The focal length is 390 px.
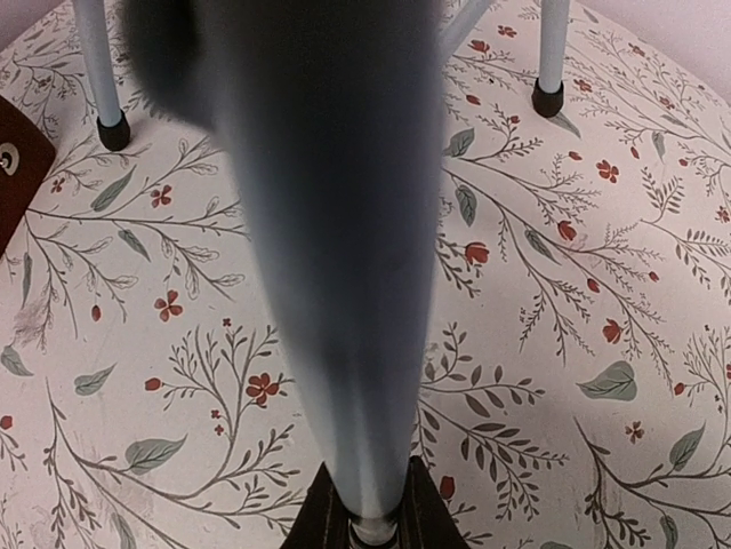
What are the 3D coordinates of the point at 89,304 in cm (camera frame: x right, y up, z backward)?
(-13.7, -1.6, -15.8)

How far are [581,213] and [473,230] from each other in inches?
2.59

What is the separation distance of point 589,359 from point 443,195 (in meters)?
0.105

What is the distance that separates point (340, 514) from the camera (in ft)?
0.218

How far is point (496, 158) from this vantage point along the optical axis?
0.644 feet

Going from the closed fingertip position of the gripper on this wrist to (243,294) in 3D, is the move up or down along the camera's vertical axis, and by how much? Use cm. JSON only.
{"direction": "up", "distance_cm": 4.3}

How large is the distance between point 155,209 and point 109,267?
38 millimetres

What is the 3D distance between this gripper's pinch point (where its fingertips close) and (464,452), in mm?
62

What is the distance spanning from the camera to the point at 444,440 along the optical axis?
0.141 meters

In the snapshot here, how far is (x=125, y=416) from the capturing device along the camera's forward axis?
13.9 cm

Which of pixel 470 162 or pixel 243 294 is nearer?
pixel 243 294

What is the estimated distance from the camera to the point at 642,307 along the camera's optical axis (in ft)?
0.538

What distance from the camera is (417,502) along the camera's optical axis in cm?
6.7

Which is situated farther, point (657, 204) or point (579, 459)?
point (657, 204)

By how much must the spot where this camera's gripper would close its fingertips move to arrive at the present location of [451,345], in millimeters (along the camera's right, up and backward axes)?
(33, 22, -63)

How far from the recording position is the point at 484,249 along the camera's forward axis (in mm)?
174

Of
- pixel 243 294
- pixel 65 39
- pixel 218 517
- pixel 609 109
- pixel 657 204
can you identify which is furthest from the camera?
pixel 65 39

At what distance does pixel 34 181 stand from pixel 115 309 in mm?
123

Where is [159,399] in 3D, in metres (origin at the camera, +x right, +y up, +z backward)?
(-0.088, -0.054, -0.143)

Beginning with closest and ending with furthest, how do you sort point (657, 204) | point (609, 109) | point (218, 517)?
point (218, 517) → point (657, 204) → point (609, 109)

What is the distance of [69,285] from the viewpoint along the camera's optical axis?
0.531 feet

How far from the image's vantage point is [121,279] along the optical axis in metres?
0.164

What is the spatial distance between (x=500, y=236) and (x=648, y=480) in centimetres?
14.0

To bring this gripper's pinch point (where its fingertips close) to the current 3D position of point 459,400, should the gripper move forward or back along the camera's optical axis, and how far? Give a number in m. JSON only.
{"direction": "forward", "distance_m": 0.054}

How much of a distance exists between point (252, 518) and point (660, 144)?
1.068 feet

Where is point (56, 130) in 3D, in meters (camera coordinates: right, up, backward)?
(-0.225, 0.102, -0.207)
